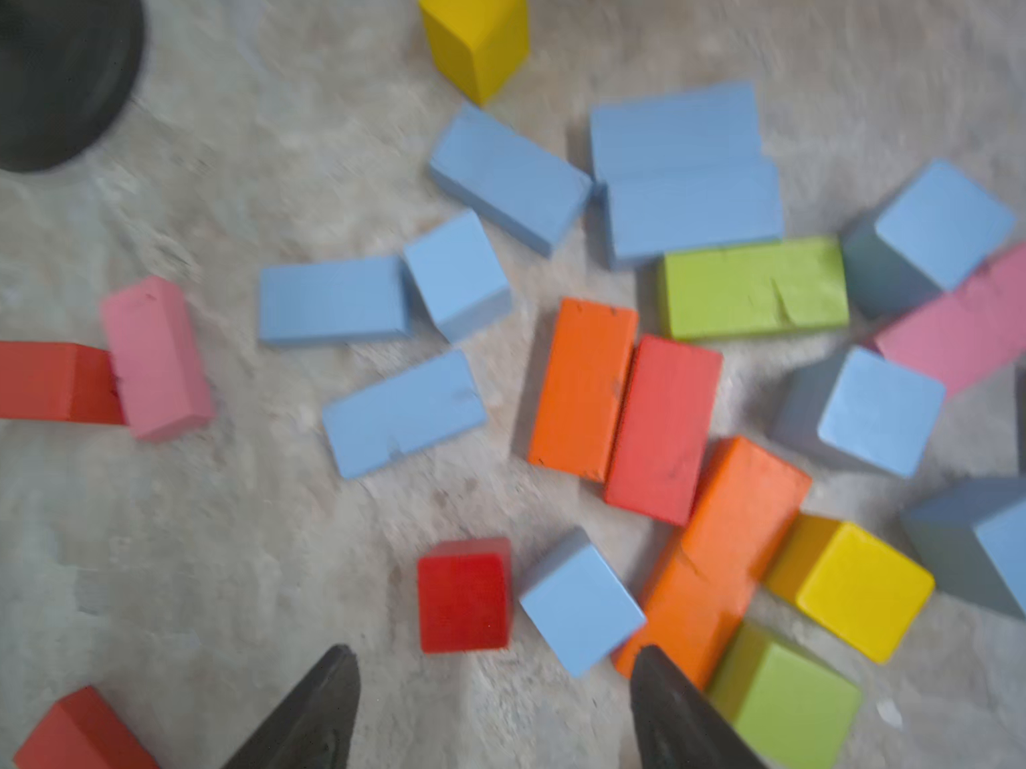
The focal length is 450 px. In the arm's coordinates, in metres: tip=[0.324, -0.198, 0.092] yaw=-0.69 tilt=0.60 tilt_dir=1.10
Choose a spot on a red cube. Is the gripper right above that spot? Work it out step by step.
Red cube: at (463, 596)
Where the gripper would land: (521, 586)
Gap right in the image ≈ -0.019 m
Gap up in the image ≈ -0.002 m
Image right, in the arm's axes = (cos(yaw), sin(yaw)) = (cos(-0.69), sin(-0.69)) = (0.771, -0.637)
Image up, in the arm's axes = (-sin(yaw), cos(yaw)) = (0.637, 0.771)
Move = gap right × image right + gap up × image up = -0.019 × (0.771, -0.637) + (-0.002) × (0.637, 0.771) = (-0.016, 0.011) m
Goal = tip + move = (0.324, -0.198) + (-0.016, 0.011) = (0.308, -0.187) m
Distance to move = √((-0.016)² + 0.011²) = 0.019 m
Lined up (within 0.02 m)? 0.019 < 0.02, so yes
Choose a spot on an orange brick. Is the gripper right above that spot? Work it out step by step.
Orange brick: at (717, 562)
Where the gripper would land: (521, 586)
Gap right in the image ≈ 0.066 m
Gap up in the image ≈ 0.006 m
Image right, in the arm's axes = (cos(yaw), sin(yaw)) = (cos(-0.69), sin(-0.69)) = (0.771, -0.637)
Image up, in the arm's axes = (-sin(yaw), cos(yaw)) = (0.637, 0.771)
Move = gap right × image right + gap up × image up = 0.066 × (0.771, -0.637) + 0.006 × (0.637, 0.771) = (0.055, -0.037) m
Goal = tip + move = (0.324, -0.198) + (0.055, -0.037) = (0.379, -0.235) m
Distance to move = √(0.055² + (-0.037)²) = 0.066 m
Lined up (within 0.02 m)? 0.066 ≥ 0.02, so no
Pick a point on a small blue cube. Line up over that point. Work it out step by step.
Small blue cube: at (579, 601)
Where the gripper would land: (521, 586)
Gap right in the image ≈ 0.019 m
Gap up in the image ≈ -0.003 m
Image right, in the arm's axes = (cos(yaw), sin(yaw)) = (cos(-0.69), sin(-0.69)) = (0.771, -0.637)
Image up, in the arm's axes = (-sin(yaw), cos(yaw)) = (0.637, 0.771)
Move = gap right × image right + gap up × image up = 0.019 × (0.771, -0.637) + (-0.003) × (0.637, 0.771) = (0.013, -0.014) m
Goal = tip + move = (0.324, -0.198) + (0.013, -0.014) = (0.337, -0.212) m
Distance to move = √(0.013² + (-0.014)²) = 0.019 m
Lined up before moving (within 0.02 m)? 0.019 < 0.02, so yes
